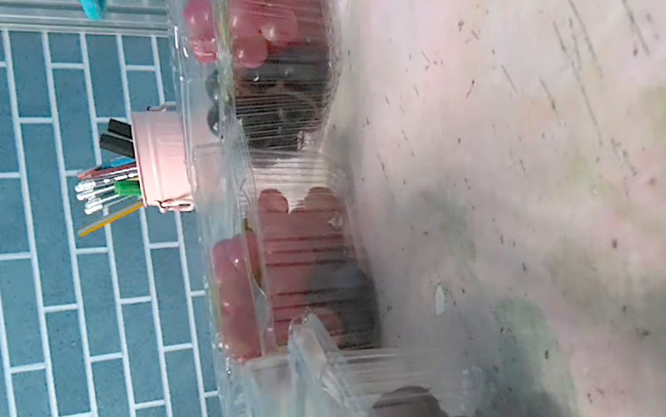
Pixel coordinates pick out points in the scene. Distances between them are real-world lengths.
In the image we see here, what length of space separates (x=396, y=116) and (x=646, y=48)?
0.139 metres

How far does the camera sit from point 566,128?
0.136 m

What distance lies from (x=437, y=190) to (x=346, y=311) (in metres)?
0.097

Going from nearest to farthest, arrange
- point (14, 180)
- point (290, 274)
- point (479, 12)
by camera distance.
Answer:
point (479, 12) → point (290, 274) → point (14, 180)

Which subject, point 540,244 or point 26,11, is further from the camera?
point 26,11

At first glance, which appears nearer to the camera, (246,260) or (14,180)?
(246,260)

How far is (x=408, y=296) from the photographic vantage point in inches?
9.61

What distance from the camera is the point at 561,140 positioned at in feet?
0.451

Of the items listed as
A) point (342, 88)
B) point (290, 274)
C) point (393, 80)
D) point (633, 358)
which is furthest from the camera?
point (342, 88)

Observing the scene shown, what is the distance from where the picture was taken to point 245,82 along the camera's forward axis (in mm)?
324

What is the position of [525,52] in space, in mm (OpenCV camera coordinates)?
(50, -36, 151)

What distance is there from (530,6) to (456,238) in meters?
0.073

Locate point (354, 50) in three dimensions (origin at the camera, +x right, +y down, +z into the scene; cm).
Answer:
(1.3, -6.7, 29.5)

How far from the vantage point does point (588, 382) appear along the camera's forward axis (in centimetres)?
12.8

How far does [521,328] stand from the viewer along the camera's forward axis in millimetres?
157

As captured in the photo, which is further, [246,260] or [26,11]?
[26,11]

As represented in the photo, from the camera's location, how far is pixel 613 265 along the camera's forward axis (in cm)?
12.0

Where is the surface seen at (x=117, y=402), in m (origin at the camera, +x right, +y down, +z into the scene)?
(-0.263, 0.231, 0.754)

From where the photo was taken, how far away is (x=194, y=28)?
1.096 ft

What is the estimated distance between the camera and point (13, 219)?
77.9cm

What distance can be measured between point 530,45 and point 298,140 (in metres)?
0.212

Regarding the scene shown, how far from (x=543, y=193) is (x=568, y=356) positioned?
3.9 cm

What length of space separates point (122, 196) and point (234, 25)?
443 mm
